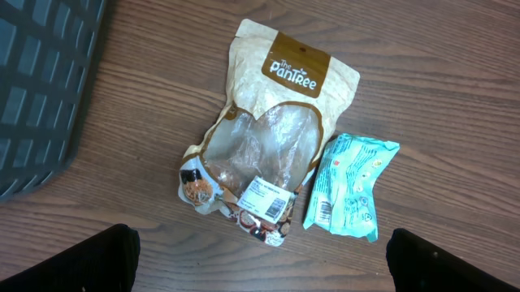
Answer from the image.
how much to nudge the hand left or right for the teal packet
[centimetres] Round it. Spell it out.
Ten centimetres to the right.
